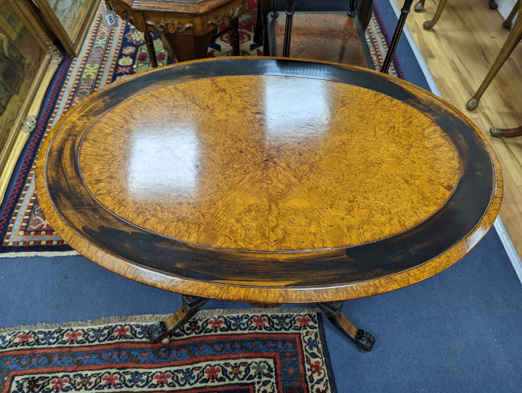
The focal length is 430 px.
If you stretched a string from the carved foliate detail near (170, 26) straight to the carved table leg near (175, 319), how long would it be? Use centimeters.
100.9 centimeters
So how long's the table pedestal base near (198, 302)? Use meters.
0.669 meters
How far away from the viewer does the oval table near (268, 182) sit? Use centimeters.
104.5 centimeters
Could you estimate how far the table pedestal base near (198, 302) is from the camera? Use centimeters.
126.1 centimeters
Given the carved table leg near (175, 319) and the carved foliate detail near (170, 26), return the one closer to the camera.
the carved table leg
